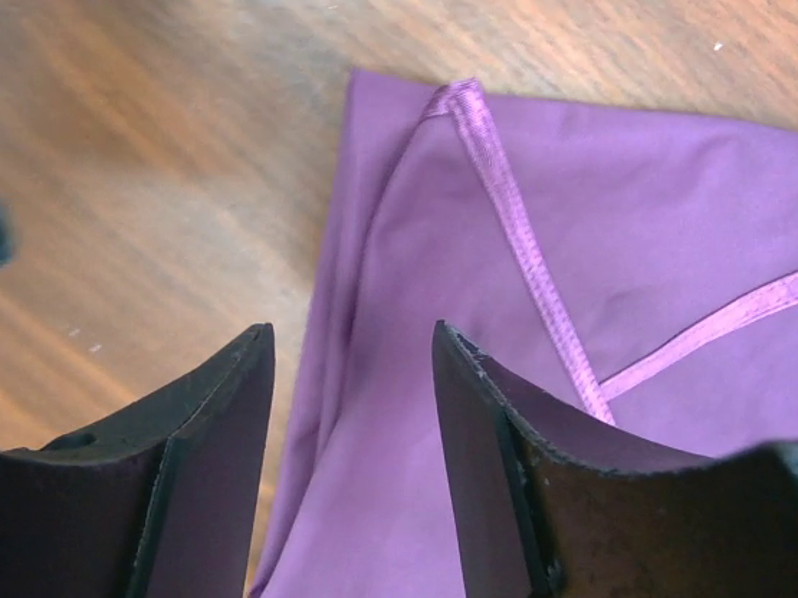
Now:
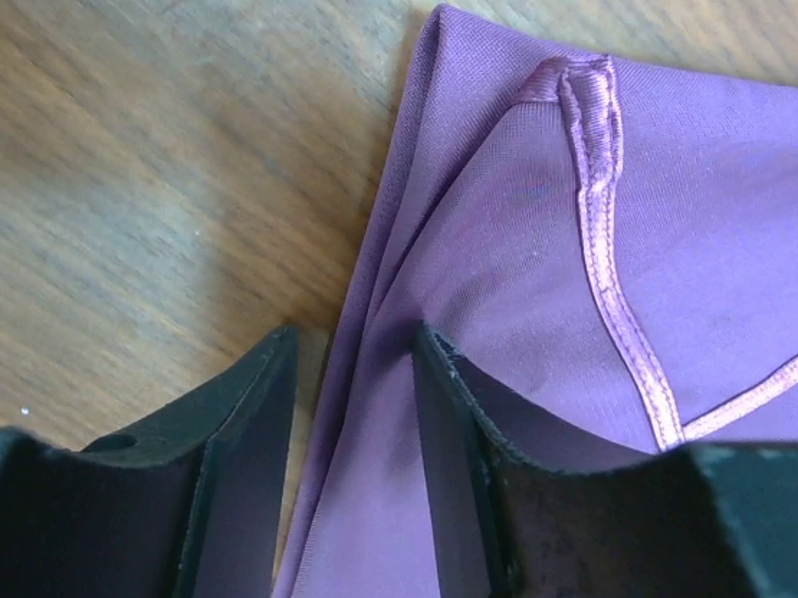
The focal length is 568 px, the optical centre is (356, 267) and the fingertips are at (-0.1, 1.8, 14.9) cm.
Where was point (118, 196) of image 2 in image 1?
[162, 192]
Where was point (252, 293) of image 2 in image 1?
[249, 264]
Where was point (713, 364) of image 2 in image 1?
[618, 331]
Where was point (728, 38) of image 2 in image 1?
[594, 74]
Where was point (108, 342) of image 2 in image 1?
[152, 297]
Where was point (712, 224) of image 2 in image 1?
[592, 215]
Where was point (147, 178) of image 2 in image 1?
[180, 180]
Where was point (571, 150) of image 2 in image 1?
[464, 145]
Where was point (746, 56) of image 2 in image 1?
[612, 87]
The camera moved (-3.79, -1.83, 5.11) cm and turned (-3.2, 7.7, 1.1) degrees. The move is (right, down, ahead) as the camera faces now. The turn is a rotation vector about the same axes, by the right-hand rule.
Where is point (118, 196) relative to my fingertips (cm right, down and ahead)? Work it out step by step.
In image 1: (162, 192)
Lens distortion: small
With the camera's turn undone = (162, 192) rotated by (3.2, -7.7, -1.1) degrees = (68, 159)
Shift in x = 68 - 118 = -50 px
Pixels from centre = 68 - 356 = -288 px
Depth = (focal length * move right - pixels from centre * move ahead) / shift = (568 * (-3.79) - (-288) * 5.11) / (-50) = (-2152.72 - (-1471.68)) / (-50) = -681.04 / (-50) = 13.6 cm
Right of the camera = (x - centre x) * depth / focal length = (118 - 356) * 13.6 / 568 = -5.7 cm
Down from the camera = (y - centre y) * depth / focal length = (196 - 267) * 13.6 / 568 = -1.7 cm
From the fingertips = (right, down, depth) - fingertips = (-5.7, -1.7, 13.6) - (-0.1, 1.8, 14.9) = (-5.6, -3.5, -1.3) cm
Between the fingers? no
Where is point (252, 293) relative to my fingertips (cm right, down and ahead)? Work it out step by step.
In image 1: (249, 264)
Lens distortion: small
With the camera's turn undone = (249, 264) rotated by (3.2, -7.7, -1.1) degrees = (167, 234)
Shift in x = 167 - 252 = -85 px
Pixels from centre = 167 - 356 = -189 px
Depth = (focal length * move right - pixels from centre * move ahead) / shift = (568 * (-3.79) - (-189) * 5.11) / (-85) = (-2152.72 - (-965.79)) / (-85) = -1186.93 / (-85) = 14.0 cm
Right of the camera = (x - centre x) * depth / focal length = (252 - 356) * 14.0 / 568 = -2.6 cm
Down from the camera = (y - centre y) * depth / focal length = (293 - 267) * 14.0 / 568 = 0.6 cm
From the fingertips = (right, down, depth) - fingertips = (-2.6, 0.6, 14.0) - (-0.1, 1.8, 14.9) = (-2.5, -1.2, -0.9) cm
Between the fingers? maybe
